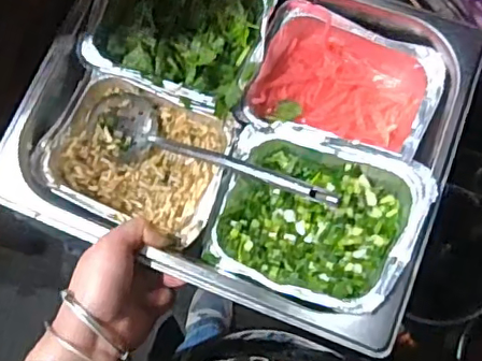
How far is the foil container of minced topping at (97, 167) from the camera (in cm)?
49.4
